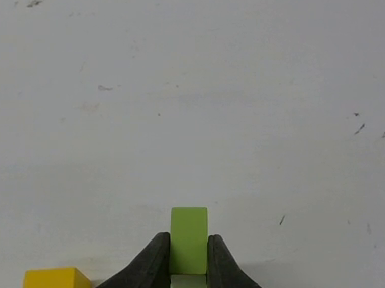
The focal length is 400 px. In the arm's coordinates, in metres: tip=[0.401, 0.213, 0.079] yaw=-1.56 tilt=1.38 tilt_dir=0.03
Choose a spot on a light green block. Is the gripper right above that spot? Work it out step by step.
Light green block: at (190, 222)
Where the gripper would land: (188, 245)
Error right in the picture: about 0.002 m
Error up in the picture: about 0.002 m
Picture right, in the arm's axes = (cos(yaw), sin(yaw)) = (cos(-1.56), sin(-1.56)) = (0.011, -1.000)
Picture up, in the arm's axes = (-sin(yaw), cos(yaw)) = (1.000, 0.011)
Move = error right * picture right + error up * picture up = 0.002 * (0.011, -1.000) + 0.002 * (1.000, 0.011) = (0.002, -0.002) m
Target = tip + move = (0.401, 0.213) + (0.002, -0.002) = (0.403, 0.211) m
Distance to move = sqrt(0.002^2 + (-0.002)^2) = 0.003 m
Lined up (within 0.02 m)? 0.003 < 0.02, so yes
